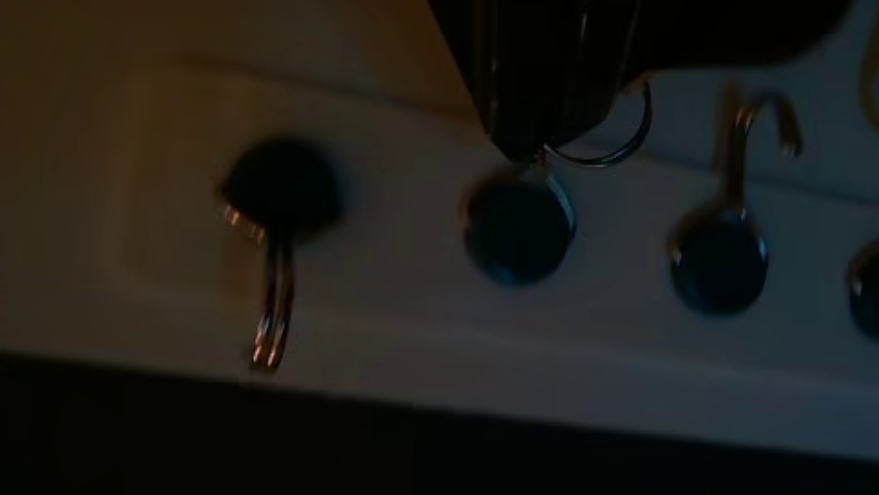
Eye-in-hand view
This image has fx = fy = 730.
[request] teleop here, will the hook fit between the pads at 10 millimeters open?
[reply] no
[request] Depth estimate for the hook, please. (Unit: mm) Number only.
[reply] 146
